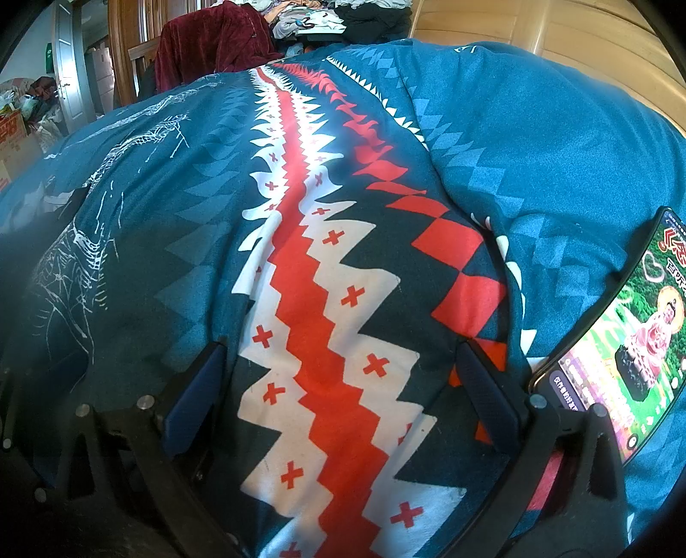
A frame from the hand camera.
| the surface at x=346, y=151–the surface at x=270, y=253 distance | 8 cm |
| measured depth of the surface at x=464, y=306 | 6 cm |
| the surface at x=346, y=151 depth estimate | 12 cm |
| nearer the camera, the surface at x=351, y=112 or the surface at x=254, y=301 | The surface at x=254, y=301 |
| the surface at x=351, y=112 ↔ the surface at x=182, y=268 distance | 13 cm |
